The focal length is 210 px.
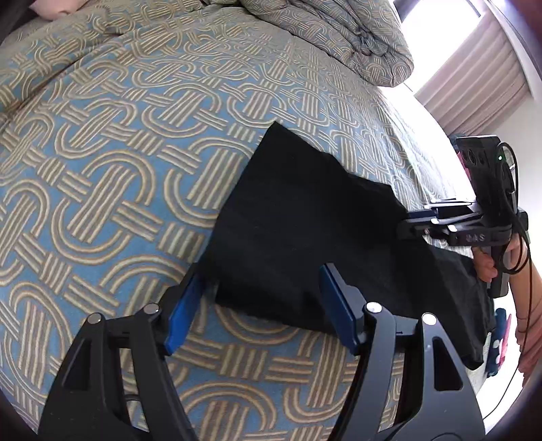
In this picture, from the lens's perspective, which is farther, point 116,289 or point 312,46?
point 312,46

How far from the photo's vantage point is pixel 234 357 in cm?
9.3

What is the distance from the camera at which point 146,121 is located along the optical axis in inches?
5.36

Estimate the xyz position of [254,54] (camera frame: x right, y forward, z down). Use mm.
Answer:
(-14, 262, -262)

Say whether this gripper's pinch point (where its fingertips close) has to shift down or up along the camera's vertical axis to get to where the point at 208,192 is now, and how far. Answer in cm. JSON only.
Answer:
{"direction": "up", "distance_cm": 5.0}

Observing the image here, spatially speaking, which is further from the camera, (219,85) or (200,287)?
(219,85)

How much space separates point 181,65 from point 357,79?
476 millimetres

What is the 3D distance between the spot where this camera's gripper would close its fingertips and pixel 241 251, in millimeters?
26

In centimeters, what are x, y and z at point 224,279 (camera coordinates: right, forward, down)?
(-1.9, 9.9, 3.1)

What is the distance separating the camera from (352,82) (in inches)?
15.23

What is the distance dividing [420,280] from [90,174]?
29.2cm

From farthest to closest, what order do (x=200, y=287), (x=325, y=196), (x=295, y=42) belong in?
(x=295, y=42) → (x=325, y=196) → (x=200, y=287)

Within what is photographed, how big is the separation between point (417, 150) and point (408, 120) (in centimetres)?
18.2

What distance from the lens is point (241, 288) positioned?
0.102m

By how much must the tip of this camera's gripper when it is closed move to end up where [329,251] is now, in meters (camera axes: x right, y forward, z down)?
(0.050, 0.018, -0.008)

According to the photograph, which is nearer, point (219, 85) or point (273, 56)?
point (219, 85)

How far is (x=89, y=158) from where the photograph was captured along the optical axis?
0.105m

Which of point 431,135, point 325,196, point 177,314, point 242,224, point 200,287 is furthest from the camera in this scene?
point 431,135

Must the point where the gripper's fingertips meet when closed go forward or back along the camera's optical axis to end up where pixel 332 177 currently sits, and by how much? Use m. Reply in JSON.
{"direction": "forward", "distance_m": 0.046}

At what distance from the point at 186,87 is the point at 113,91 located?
0.254 feet

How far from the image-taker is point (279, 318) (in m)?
0.109

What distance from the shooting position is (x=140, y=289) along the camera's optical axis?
0.091m

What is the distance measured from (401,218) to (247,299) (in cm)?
17.7

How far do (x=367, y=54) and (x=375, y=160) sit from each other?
472mm

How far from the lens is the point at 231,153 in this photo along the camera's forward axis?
0.154m

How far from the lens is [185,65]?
188 millimetres

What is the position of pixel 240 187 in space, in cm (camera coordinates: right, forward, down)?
(-1.5, 14.0, -1.9)
